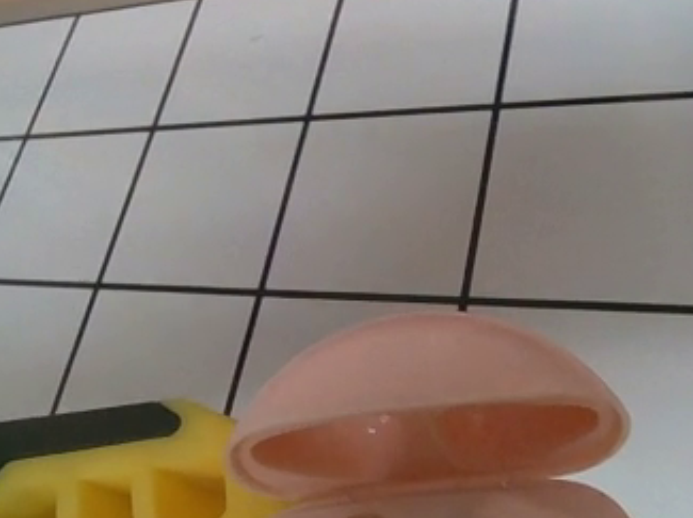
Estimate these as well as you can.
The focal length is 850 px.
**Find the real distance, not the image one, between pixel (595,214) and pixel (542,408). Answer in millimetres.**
262 mm

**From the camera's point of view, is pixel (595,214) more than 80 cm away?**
No

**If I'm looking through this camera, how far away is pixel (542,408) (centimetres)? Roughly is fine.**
11 cm

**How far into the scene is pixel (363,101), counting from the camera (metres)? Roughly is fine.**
0.43 m

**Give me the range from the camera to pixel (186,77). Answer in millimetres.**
493 mm

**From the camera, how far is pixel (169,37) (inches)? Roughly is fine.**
20 in

